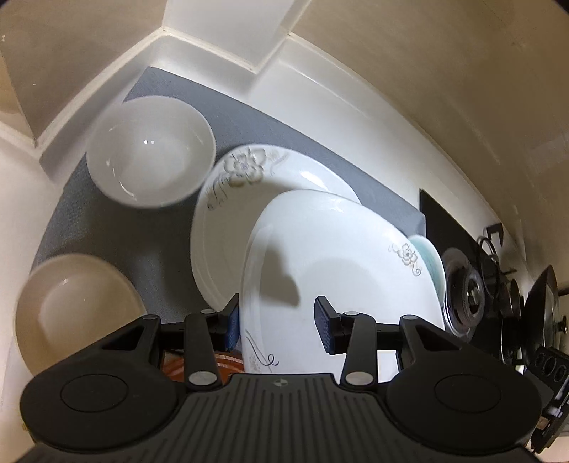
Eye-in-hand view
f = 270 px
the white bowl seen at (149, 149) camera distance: 24.0 centimetres
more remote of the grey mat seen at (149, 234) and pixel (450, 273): pixel (450, 273)
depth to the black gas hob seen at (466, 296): 39.2 centimetres
